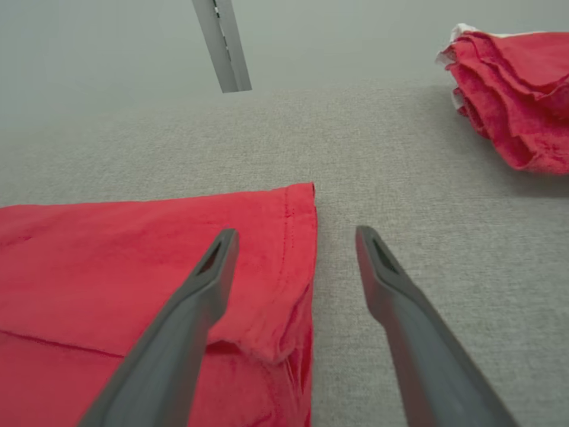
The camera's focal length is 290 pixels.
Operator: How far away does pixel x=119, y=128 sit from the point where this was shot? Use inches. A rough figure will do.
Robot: 13 inches.
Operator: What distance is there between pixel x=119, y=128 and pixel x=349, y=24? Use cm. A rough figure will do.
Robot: 47 centimeters.
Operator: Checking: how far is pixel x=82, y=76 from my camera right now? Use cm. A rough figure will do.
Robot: 69 centimeters.
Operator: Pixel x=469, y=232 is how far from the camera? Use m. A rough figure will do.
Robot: 0.17 meters.
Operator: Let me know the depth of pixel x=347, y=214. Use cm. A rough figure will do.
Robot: 19 centimeters.
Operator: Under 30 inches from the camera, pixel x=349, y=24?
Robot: Yes.
